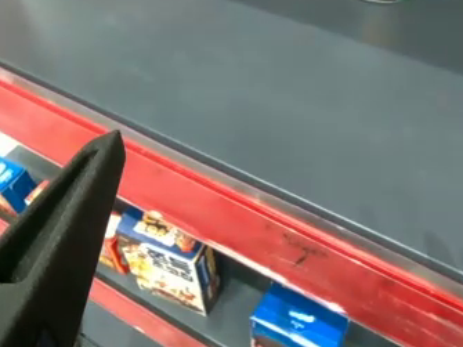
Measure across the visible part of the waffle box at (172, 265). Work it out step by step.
Actual size ≈ 14.5 cm
Edge pixels: (118, 231), (216, 294)
Apparent size = √((216 - 118)² + (294 - 231)²) = 117 px
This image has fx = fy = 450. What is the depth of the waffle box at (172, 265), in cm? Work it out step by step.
Depth = focal length × actual size / apparent size = 450 × 14.5 / 117 = 55.8 cm
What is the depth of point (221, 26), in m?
0.340
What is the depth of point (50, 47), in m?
0.319
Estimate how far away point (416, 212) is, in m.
0.255
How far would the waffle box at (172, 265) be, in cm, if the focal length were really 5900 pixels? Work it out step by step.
Depth = focal length × actual size / apparent size = 5900 × 14.5 / 117 = 731.2 cm
